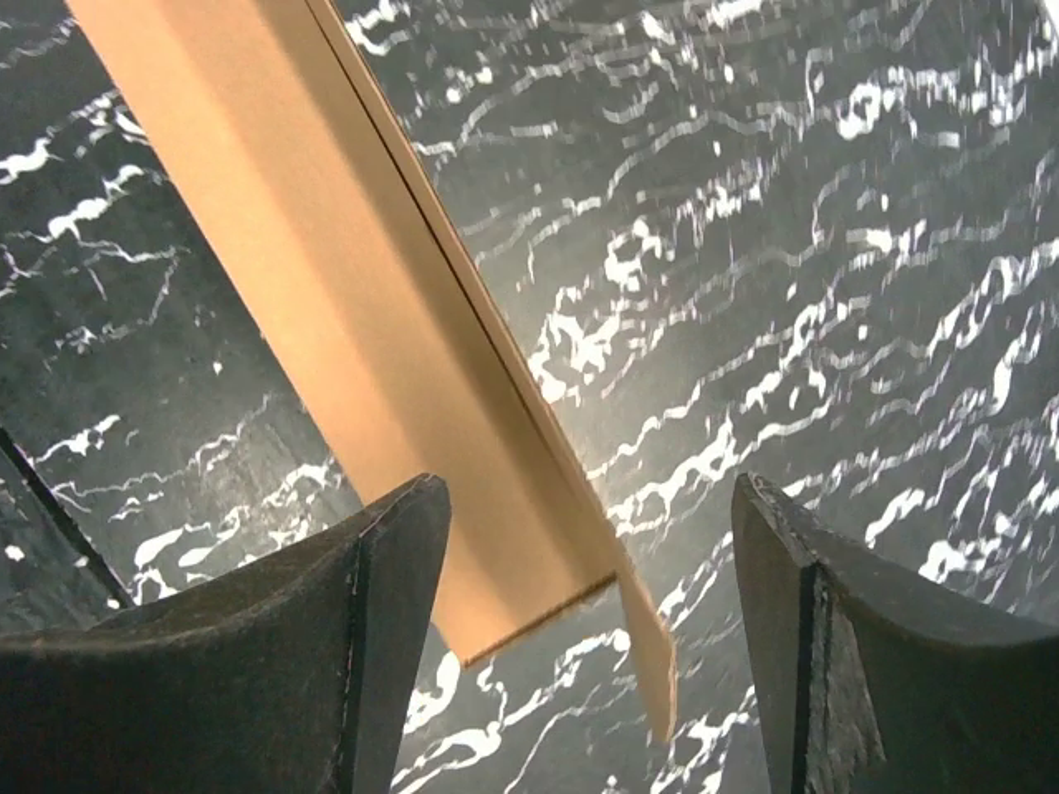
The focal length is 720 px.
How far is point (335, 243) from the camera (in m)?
0.216
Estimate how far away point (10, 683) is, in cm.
4.5
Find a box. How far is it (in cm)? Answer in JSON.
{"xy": [244, 81], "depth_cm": 21.1}
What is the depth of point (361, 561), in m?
0.099
